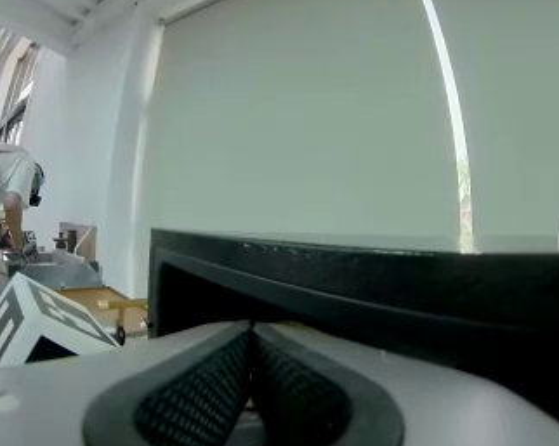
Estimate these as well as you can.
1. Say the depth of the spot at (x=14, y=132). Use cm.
308.0 cm
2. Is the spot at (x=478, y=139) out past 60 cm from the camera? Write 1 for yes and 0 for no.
1
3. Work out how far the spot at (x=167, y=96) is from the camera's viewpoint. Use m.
1.460 m
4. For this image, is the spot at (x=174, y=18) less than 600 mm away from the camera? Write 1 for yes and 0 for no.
0
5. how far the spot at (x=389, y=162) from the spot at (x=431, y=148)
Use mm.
174 mm
